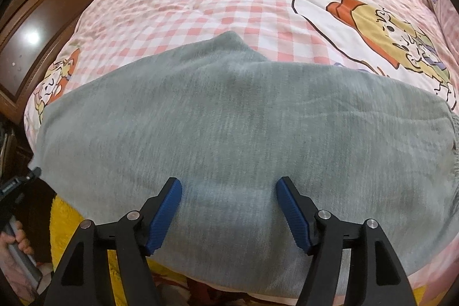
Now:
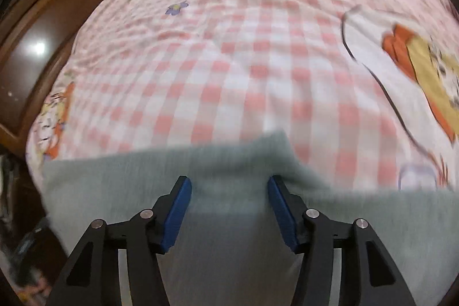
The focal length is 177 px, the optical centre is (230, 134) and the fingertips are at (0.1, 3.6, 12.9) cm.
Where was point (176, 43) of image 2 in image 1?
[172, 12]
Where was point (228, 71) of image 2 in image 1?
[206, 21]
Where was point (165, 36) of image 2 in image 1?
[163, 9]
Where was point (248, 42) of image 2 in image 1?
[222, 8]
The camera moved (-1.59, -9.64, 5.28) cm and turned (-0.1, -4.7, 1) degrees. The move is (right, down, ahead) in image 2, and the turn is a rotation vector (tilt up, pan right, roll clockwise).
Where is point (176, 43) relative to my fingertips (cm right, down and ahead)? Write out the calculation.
Same point in image 1: (172, 12)
Lens distortion: too large to triangulate
Depth by eye ~ 20.1 cm
Right of the camera ~ -7.0 cm
Down from the camera ~ -11.8 cm
Offset = (right, down, depth) - fingertips = (-7.0, -11.8, 20.1) - (0.1, 3.6, 12.9) = (-7.1, -15.4, 7.2) cm
Between the fingers? no
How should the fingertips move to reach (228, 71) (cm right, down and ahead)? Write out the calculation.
Same point in image 1: (206, 21)
Lens distortion: too large to triangulate
Depth by eye ~ 15.6 cm
Right of the camera ~ -0.2 cm
Down from the camera ~ -5.8 cm
Offset = (right, down, depth) - fingertips = (-0.2, -5.8, 15.6) - (0.1, 3.6, 12.9) = (-0.3, -9.4, 2.7) cm
Between the fingers? no
